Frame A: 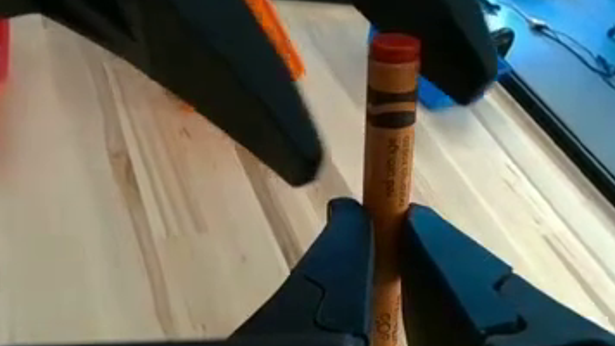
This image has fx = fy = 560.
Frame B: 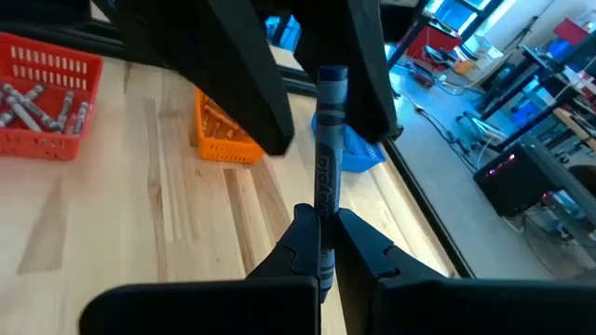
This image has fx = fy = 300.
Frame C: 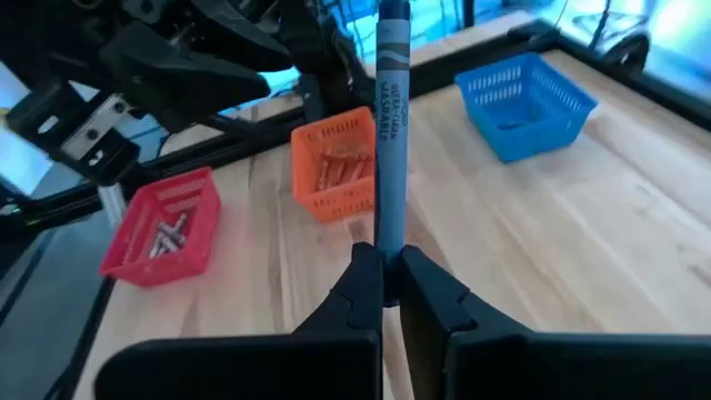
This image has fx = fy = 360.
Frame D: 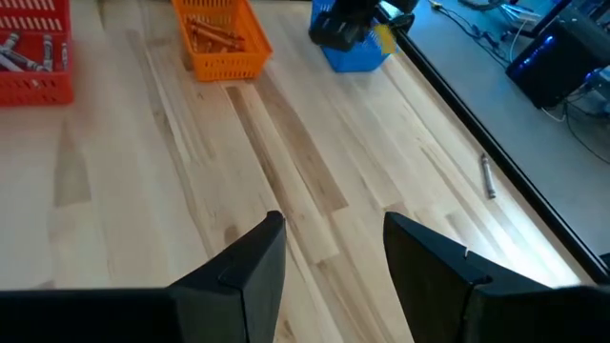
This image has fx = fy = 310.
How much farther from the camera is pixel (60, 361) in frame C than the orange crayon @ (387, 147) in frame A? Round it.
30cm
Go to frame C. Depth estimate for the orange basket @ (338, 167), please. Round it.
51cm
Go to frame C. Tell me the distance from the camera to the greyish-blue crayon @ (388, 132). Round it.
9cm
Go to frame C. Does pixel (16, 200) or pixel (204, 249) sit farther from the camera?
Pixel (16, 200)
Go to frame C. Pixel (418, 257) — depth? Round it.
10cm
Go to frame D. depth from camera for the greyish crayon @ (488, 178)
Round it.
51cm
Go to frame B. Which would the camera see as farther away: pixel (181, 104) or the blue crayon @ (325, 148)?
Pixel (181, 104)
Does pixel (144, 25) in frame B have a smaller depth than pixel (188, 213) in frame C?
Yes
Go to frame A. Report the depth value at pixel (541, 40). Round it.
318cm
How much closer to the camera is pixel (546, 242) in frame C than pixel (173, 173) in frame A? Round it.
10cm
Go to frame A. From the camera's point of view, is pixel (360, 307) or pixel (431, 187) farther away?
Pixel (431, 187)
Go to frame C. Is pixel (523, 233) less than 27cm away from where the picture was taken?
No
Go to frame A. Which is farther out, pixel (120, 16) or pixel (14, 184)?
Pixel (14, 184)
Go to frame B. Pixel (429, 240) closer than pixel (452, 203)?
Yes
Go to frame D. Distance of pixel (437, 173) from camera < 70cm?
Yes
